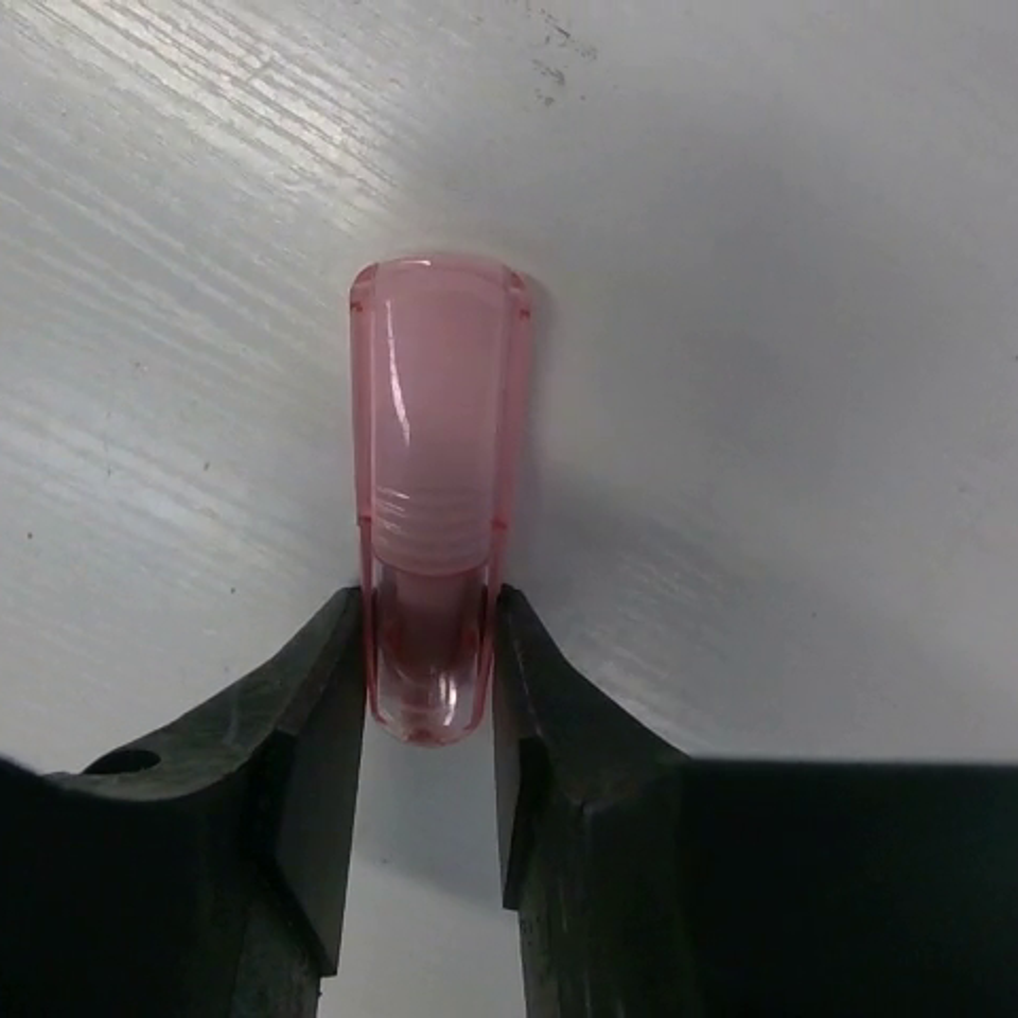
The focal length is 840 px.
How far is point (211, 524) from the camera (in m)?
0.143
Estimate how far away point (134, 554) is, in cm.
14.6
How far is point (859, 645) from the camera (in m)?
0.150
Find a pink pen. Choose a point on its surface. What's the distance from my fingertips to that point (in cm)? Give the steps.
Where the fingertips would meet: pixel (428, 610), depth ≈ 14.9 cm
Pink pen: pixel (440, 327), depth ≈ 12.3 cm
Ahead = object depth - fingertip depth = 12.3 - 14.9 = -2.6 cm
Right of the fingertips ≈ 0.3 cm
Down from the fingertips ≈ -4.5 cm
Total distance = √(ahead² + right² + down²) = √((-2.6)² + 0.3² + (-4.5)²) = 5.2 cm
